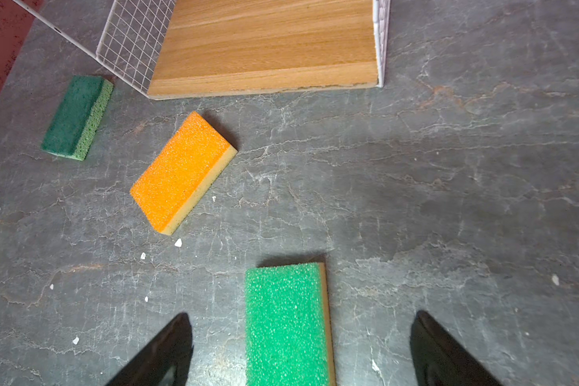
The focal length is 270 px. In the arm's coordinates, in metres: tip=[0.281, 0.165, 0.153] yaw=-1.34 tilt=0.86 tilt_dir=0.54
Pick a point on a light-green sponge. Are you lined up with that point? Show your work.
Light-green sponge: pixel (290, 348)
Spot straight below the gripper: (351, 300)
Error right in the picture: about -0.048 m
Error up in the picture: about -0.032 m
Picture right, in the arm's axes = (cos(yaw), sin(yaw)) = (cos(-1.34), sin(-1.34)) = (0.229, -0.973)
Picture up, in the arm's axes = (-sin(yaw), cos(yaw)) = (0.973, 0.229)
Move = error right * picture right + error up * picture up = -0.048 * (0.229, -0.973) + (-0.032) * (0.973, 0.229) = (-0.042, 0.039) m
Target = tip + move = (0.281, 0.165) + (-0.042, 0.039) = (0.239, 0.204) m
Length of the move = sqrt((-0.042)^2 + 0.039^2) = 0.057 m
Lined up (within 0.02 m)? 0.057 >= 0.02, so no
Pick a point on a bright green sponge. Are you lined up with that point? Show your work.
Bright green sponge: pixel (69, 135)
Spot straight below the gripper: (351, 300)
Error right in the picture: about -0.366 m
Error up in the picture: about 0.194 m
Picture right, in the arm's axes = (cos(yaw), sin(yaw)) = (cos(-1.34), sin(-1.34)) = (0.229, -0.973)
Picture up, in the arm's axes = (-sin(yaw), cos(yaw)) = (0.973, 0.229)
Move = error right * picture right + error up * picture up = -0.366 * (0.229, -0.973) + 0.194 * (0.973, 0.229) = (0.105, 0.401) m
Target = tip + move = (0.281, 0.165) + (0.105, 0.401) = (0.386, 0.566) m
Length of the move = sqrt(0.105^2 + 0.401^2) = 0.415 m
Lined up (within 0.02 m)? 0.415 >= 0.02, so no
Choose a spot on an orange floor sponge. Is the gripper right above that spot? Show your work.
Orange floor sponge: pixel (174, 182)
Spot straight below the gripper: (351, 300)
Error right in the picture: about -0.177 m
Error up in the picture: about 0.108 m
Picture right, in the arm's axes = (cos(yaw), sin(yaw)) = (cos(-1.34), sin(-1.34)) = (0.229, -0.973)
Picture up, in the arm's axes = (-sin(yaw), cos(yaw)) = (0.973, 0.229)
Move = error right * picture right + error up * picture up = -0.177 * (0.229, -0.973) + 0.108 * (0.973, 0.229) = (0.065, 0.197) m
Target = tip + move = (0.281, 0.165) + (0.065, 0.197) = (0.346, 0.362) m
Length of the move = sqrt(0.065^2 + 0.197^2) = 0.207 m
Lined up (within 0.02 m)? 0.207 >= 0.02, so no
